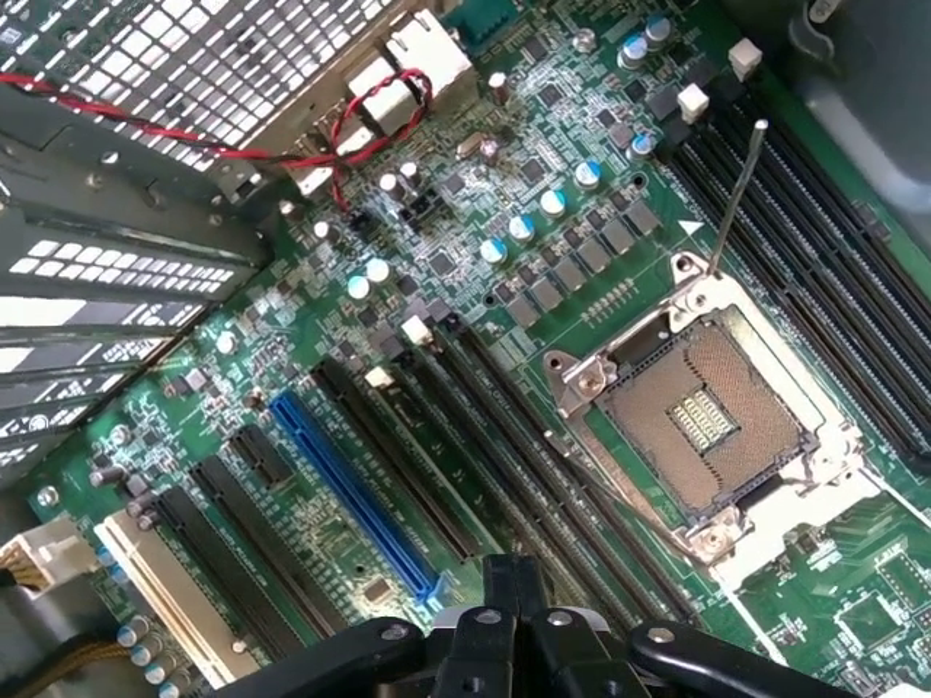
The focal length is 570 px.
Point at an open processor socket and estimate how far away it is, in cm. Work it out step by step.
Location: (712, 422)
Opposite edges: (652, 471), (797, 355)
Apparent span = sqrt((797 - 652)^2 + (471 - 355)^2) = 186 px
Physical span: about 6.4 cm
Distance from the camera = focal length * physical span / apparent span = 570 * 6.4 / 186 = 19.6 cm
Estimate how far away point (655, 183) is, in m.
0.200
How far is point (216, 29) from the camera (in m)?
0.133
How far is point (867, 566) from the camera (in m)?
0.199
